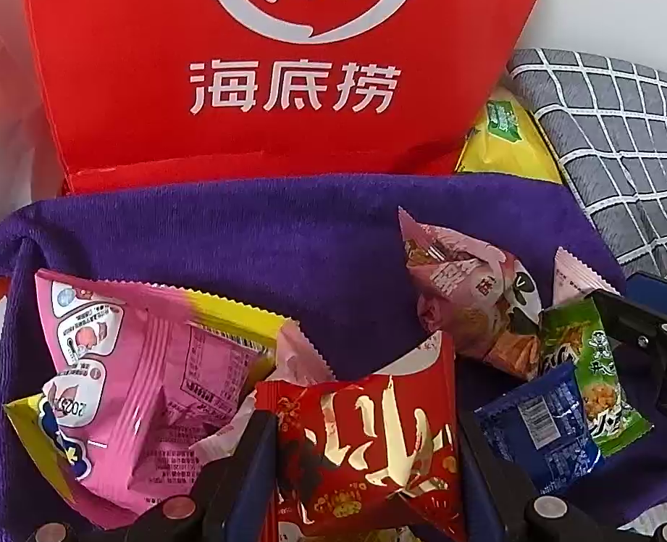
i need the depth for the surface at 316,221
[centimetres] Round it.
Seen from the camera, the surface at 316,221 lies at a depth of 24 centimetres.
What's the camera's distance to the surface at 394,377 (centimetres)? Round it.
Seen from the camera, the surface at 394,377 lies at a depth of 10 centimetres.
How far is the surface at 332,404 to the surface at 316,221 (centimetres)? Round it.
In the real scene, the surface at 332,404 and the surface at 316,221 are separated by 15 centimetres, point to point.
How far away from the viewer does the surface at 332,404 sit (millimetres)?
The surface at 332,404 lies at roughly 102 millimetres from the camera.
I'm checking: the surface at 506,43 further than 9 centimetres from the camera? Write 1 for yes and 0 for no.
1
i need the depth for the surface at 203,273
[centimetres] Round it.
In this image, the depth of the surface at 203,273 is roughly 22 centimetres.
